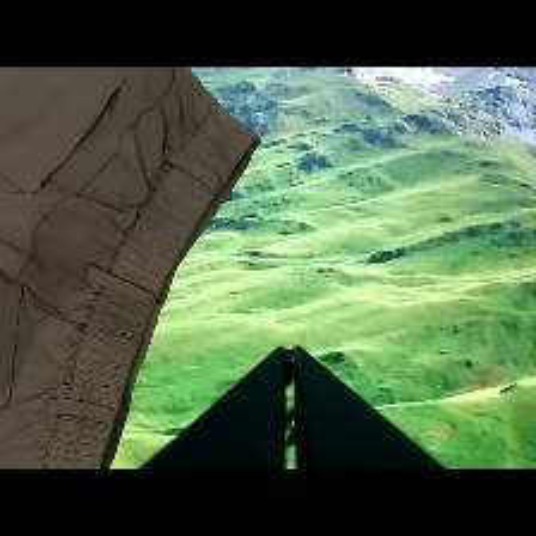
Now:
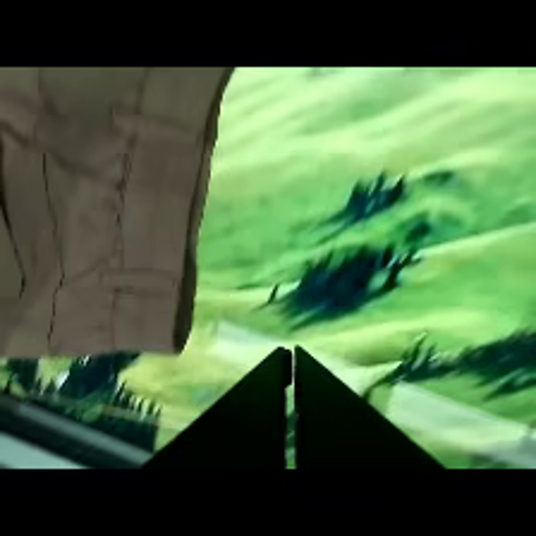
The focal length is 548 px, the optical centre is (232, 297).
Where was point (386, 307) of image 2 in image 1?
hidden
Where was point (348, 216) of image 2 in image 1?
hidden
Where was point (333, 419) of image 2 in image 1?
on the gripper
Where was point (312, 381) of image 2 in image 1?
on the gripper
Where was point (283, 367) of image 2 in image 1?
on the gripper
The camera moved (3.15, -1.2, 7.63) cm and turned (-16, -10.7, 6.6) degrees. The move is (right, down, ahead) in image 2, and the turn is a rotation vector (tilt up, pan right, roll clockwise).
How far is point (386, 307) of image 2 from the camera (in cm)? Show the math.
Same point in image 1: hidden, so can't triangulate
Depth ≈ 33.1 cm
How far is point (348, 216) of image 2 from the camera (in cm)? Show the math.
Same point in image 1: hidden, so can't triangulate
Depth ≈ 32.3 cm
